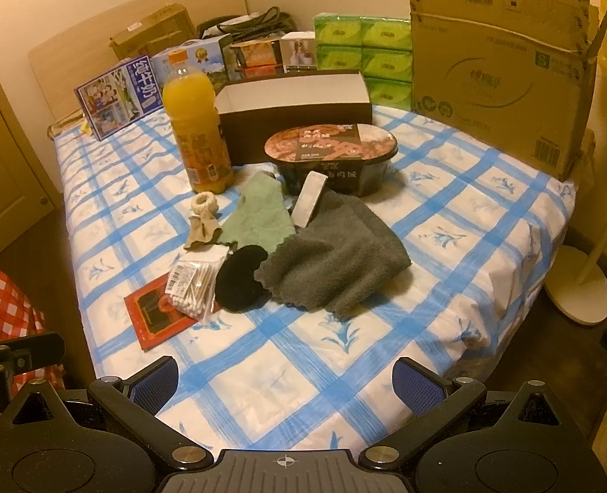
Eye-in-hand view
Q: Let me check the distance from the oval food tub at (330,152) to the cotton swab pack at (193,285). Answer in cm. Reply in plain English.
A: As the crow flies, the oval food tub at (330,152) to the cotton swab pack at (193,285) is 27.5 centimeters.
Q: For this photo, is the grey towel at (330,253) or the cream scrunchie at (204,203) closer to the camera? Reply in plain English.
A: Checking the grey towel at (330,253) against the cream scrunchie at (204,203), the one with less depth is the grey towel.
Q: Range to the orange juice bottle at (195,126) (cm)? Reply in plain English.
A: The orange juice bottle at (195,126) has a depth from the camera of 50.4 centimeters.
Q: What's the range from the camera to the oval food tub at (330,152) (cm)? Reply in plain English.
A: The distance from the camera to the oval food tub at (330,152) is 48.4 centimeters.
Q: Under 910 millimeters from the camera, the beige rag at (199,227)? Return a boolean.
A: True
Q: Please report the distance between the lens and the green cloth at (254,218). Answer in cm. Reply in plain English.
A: In camera coordinates, the green cloth at (254,218) has a depth of 45.3 centimeters.
